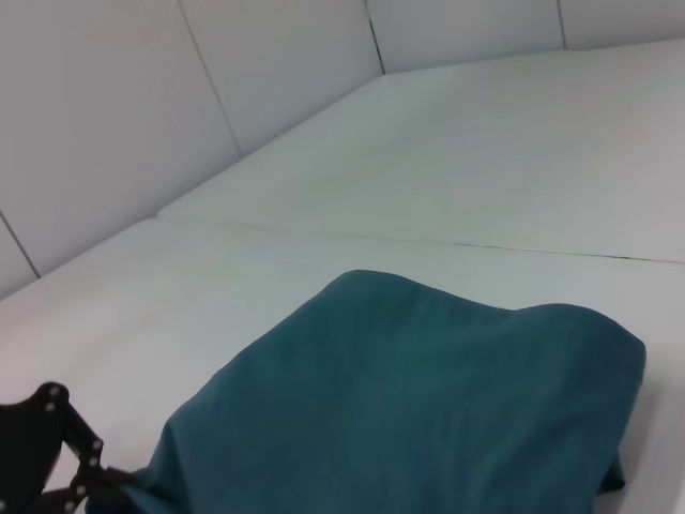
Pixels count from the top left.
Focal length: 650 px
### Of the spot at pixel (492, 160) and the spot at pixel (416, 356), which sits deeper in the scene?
The spot at pixel (492, 160), by depth.

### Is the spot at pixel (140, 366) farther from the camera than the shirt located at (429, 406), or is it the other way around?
The spot at pixel (140, 366), I'd say.

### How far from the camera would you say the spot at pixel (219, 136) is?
1.078 m or so.

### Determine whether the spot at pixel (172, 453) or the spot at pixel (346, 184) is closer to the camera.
The spot at pixel (172, 453) is the nearer one.

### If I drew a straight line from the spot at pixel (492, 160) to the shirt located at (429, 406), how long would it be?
The distance is about 0.445 m.

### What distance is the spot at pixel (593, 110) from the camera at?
Looks like 0.783 m.

